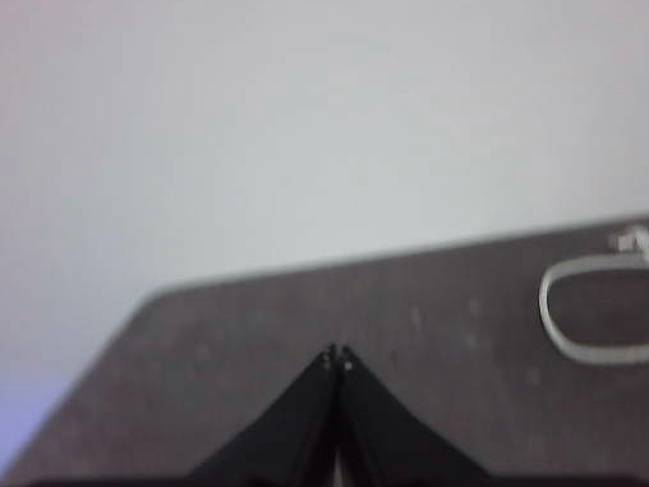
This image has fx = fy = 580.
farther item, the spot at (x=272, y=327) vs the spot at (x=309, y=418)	The spot at (x=272, y=327).
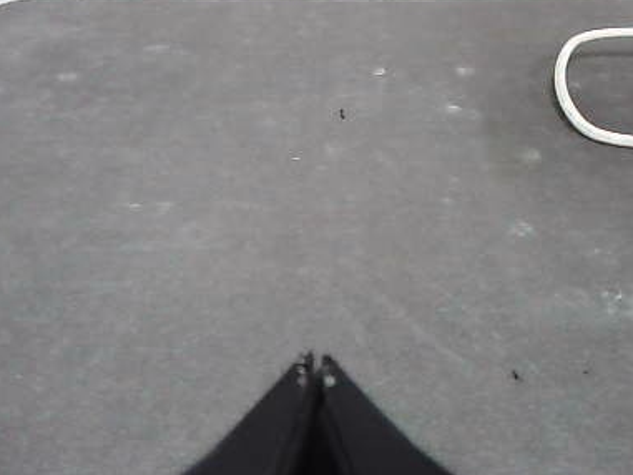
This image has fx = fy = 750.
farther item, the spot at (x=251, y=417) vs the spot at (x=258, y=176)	The spot at (x=258, y=176).
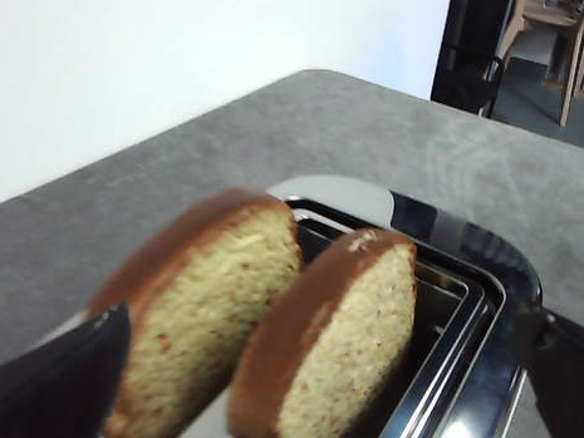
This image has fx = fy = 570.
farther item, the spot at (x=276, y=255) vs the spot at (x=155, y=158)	The spot at (x=155, y=158).
